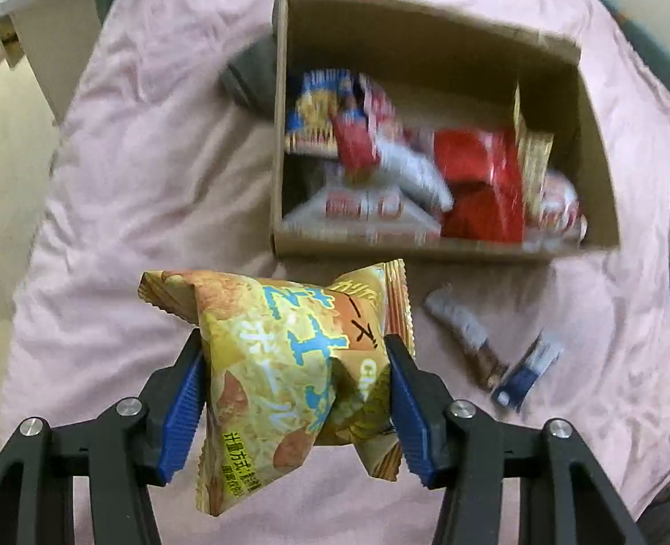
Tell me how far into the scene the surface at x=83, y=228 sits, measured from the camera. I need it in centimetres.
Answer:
About 24 centimetres.
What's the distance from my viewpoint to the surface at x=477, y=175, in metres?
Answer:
Somewhere near 0.23 metres.
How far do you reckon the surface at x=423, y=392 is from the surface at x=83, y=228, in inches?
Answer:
Looks like 11 inches.
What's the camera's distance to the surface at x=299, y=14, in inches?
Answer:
That's 8 inches.
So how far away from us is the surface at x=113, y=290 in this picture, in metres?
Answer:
Approximately 0.21 metres.
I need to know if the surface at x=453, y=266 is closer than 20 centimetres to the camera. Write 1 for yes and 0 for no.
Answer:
0
